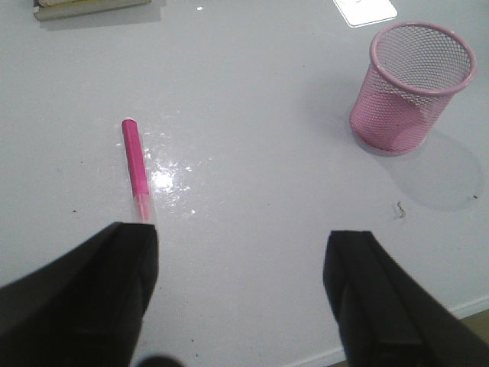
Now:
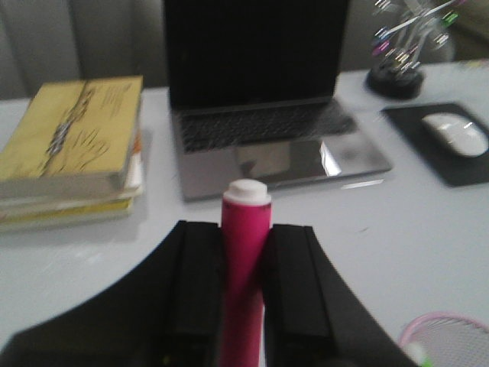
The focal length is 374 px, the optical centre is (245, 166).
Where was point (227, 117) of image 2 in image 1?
out of view
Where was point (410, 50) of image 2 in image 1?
out of view
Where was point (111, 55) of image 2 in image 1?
out of view
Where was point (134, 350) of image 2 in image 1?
on the gripper
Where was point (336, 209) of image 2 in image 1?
out of view
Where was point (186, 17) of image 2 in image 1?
out of view
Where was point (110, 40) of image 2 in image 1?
out of view
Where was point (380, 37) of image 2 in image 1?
out of view
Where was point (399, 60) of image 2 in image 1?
out of view
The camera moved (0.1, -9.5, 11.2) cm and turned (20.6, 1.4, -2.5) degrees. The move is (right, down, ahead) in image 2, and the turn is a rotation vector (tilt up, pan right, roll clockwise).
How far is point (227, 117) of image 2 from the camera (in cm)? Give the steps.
In image 1: out of view, so can't triangulate
Depth ≈ 61.3 cm
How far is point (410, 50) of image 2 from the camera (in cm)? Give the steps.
In image 1: out of view, so can't triangulate
Depth ≈ 69.3 cm
